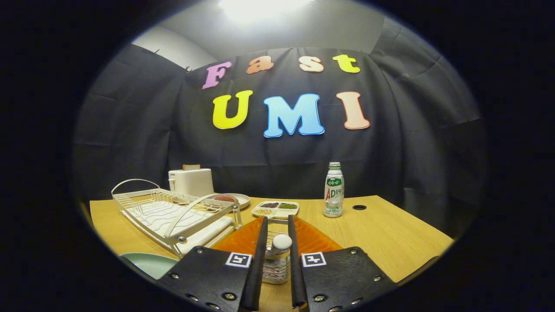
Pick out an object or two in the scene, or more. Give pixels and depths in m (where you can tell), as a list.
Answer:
- spoon [281, 242]: 0.085 m
- small wire basket [276, 267]
- orange mat [312, 241]: 0.088 m
- small dish [243, 202]
- dish rack [173, 212]

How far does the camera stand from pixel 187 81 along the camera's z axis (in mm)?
898

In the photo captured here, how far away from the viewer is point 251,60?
856 mm

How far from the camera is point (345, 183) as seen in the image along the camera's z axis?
0.702 m

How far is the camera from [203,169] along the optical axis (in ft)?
2.040

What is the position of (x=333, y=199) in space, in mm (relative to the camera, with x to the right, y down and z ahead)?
(155, 129, 388)

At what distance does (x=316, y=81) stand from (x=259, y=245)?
38.89 inches

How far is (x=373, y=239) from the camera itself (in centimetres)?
22.0

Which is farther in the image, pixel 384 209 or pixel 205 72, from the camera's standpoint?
pixel 205 72

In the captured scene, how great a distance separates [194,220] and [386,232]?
51.7 centimetres

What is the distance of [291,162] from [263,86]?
604 mm

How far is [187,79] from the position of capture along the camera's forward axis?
0.900m

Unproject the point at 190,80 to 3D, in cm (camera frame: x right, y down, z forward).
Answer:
(-83.4, -85.9, 89.9)

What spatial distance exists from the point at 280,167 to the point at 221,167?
0.369m

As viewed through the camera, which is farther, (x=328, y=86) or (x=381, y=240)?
(x=328, y=86)

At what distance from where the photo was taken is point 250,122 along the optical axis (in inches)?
32.08

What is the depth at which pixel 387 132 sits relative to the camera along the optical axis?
649 millimetres

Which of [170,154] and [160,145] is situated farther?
[170,154]
